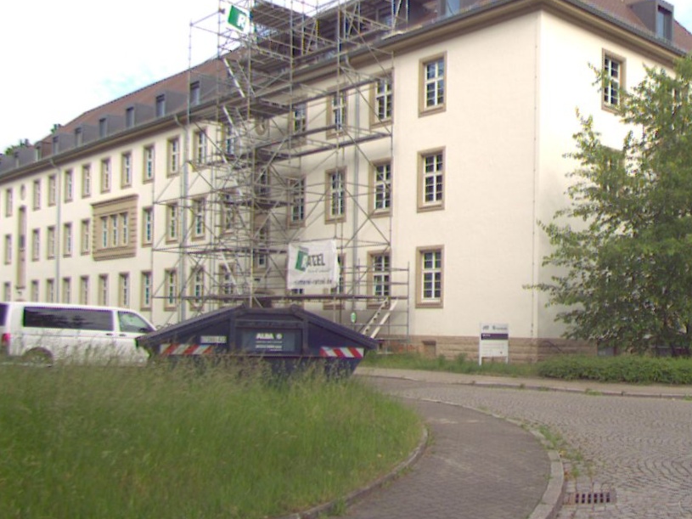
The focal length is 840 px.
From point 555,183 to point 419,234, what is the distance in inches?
237

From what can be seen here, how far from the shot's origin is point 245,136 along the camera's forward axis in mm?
42232

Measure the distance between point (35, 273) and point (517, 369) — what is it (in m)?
48.2

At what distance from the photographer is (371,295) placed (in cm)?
3399

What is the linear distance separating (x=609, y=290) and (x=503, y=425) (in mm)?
12327

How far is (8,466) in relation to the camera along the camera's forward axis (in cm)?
622

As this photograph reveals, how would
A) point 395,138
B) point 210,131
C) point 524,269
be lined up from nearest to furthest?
1. point 524,269
2. point 395,138
3. point 210,131

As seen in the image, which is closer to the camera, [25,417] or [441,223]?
[25,417]

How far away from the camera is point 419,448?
31.5ft

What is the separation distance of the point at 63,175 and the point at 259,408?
54.2 meters

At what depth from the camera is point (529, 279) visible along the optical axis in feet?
89.8

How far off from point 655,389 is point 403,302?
567 inches

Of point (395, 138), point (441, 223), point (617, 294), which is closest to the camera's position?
point (617, 294)

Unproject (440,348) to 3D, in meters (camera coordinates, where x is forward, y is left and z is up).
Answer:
(30.49, -3.45, -3.11)

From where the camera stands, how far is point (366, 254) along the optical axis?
3428cm

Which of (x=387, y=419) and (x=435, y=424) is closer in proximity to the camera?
(x=387, y=419)

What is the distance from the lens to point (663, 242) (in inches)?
845

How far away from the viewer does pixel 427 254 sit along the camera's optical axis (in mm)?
36328

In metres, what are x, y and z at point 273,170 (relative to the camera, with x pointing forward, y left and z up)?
(40.06, 3.15, 3.88)

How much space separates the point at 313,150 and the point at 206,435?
31.3 meters

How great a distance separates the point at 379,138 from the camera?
34.1 metres

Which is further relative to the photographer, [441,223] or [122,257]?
[122,257]

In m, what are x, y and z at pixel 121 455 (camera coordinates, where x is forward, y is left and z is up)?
(6.86, 1.71, -1.48)
